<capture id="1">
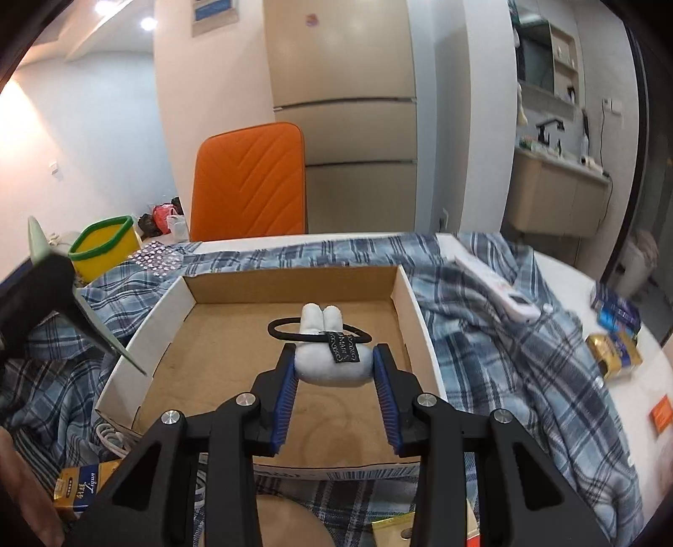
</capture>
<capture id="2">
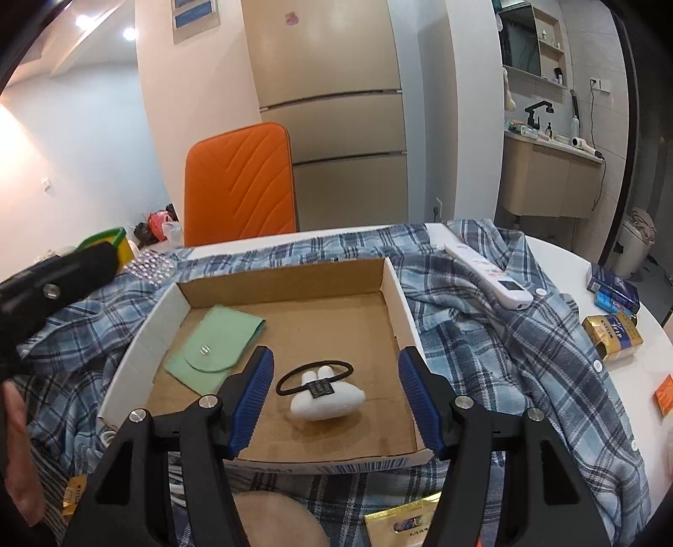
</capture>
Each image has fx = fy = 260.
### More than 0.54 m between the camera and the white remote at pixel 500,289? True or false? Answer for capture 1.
false

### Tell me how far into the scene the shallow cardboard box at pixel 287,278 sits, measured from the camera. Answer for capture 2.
0.260 m

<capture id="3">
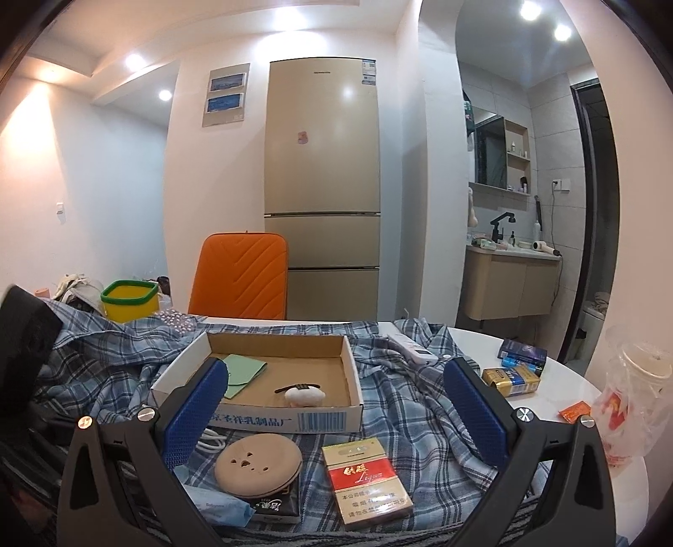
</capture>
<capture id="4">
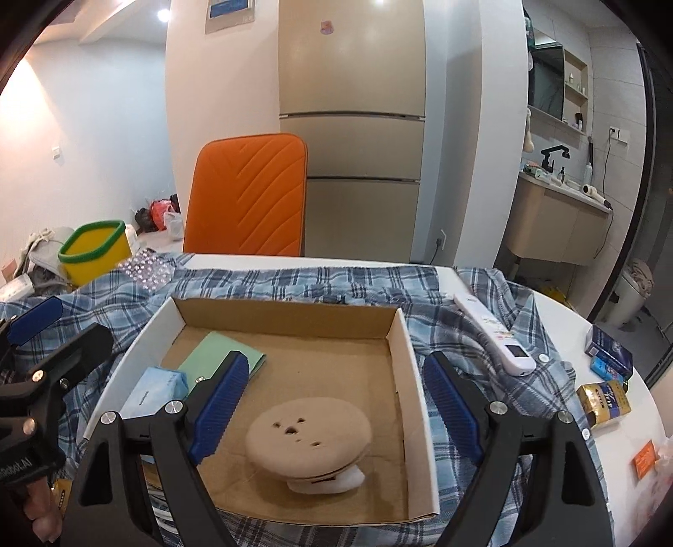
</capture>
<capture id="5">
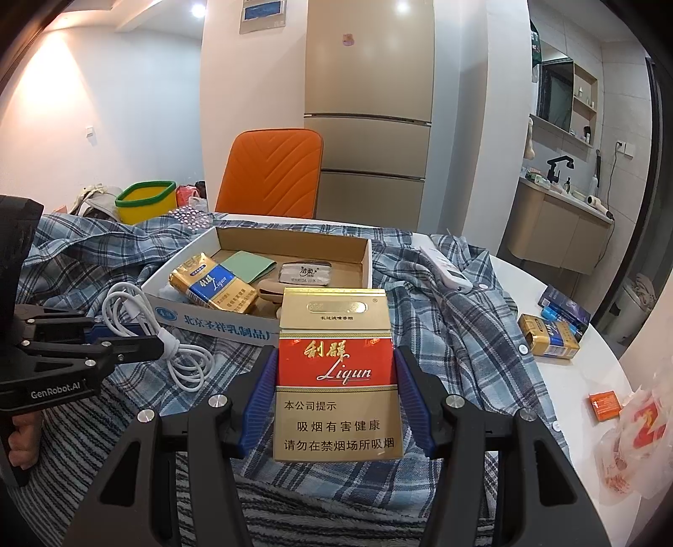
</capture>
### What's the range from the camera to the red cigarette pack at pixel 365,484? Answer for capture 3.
0.165 m

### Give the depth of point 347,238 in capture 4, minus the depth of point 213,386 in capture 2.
0.857 m

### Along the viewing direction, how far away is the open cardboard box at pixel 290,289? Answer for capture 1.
0.263 m

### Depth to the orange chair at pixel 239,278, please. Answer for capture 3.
0.744 m

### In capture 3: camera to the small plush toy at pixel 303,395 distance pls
0.273 m

